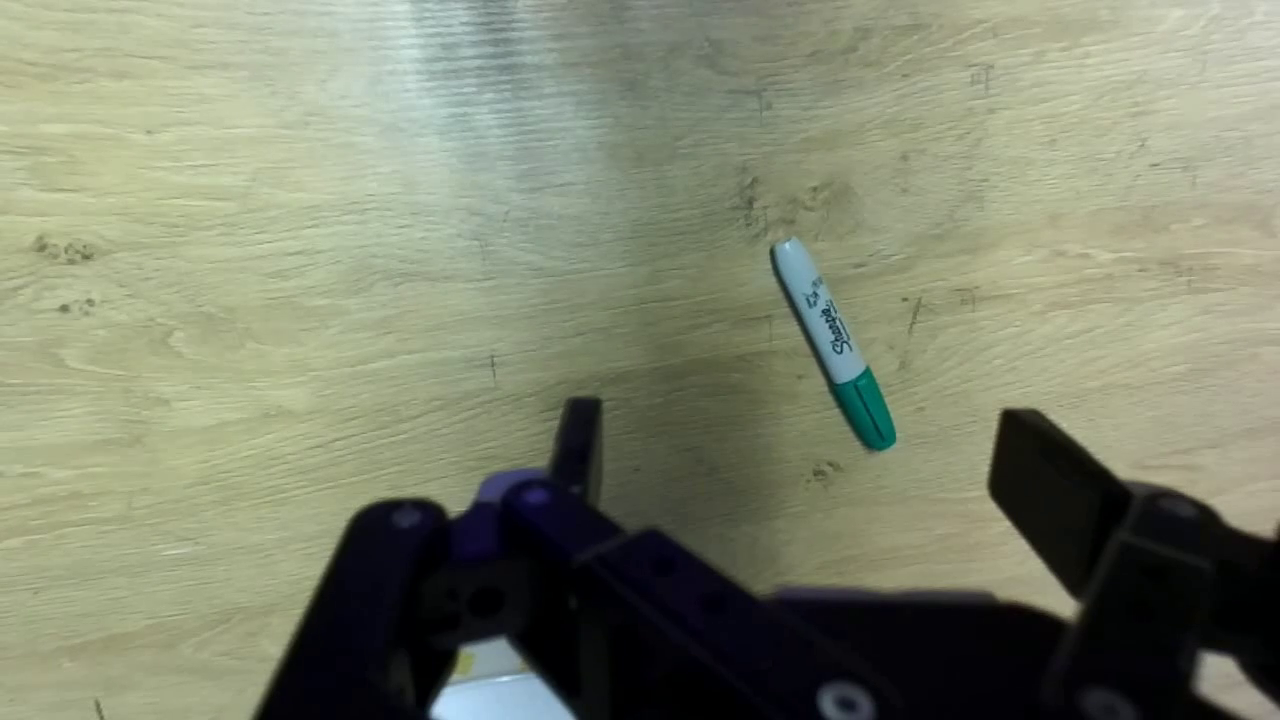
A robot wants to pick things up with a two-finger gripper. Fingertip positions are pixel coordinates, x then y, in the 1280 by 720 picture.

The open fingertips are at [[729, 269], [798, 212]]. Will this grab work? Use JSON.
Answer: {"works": false, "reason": "slips"}

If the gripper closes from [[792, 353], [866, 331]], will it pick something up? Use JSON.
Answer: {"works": true}

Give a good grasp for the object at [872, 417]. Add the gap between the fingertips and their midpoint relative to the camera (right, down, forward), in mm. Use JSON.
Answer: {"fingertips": [[799, 365], [865, 328]], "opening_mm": 43, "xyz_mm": [106, -9, 412]}

